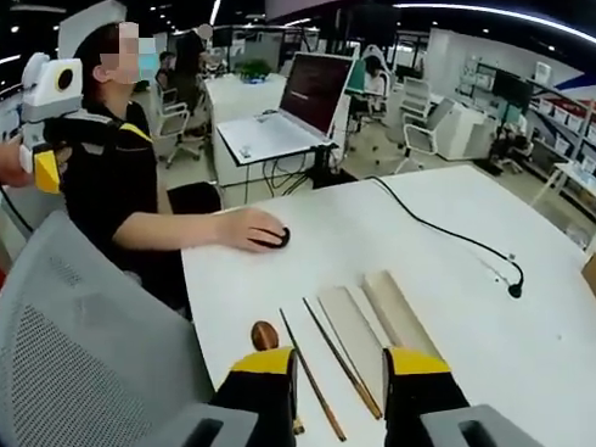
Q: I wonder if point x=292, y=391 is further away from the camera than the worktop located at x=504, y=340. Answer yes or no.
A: no
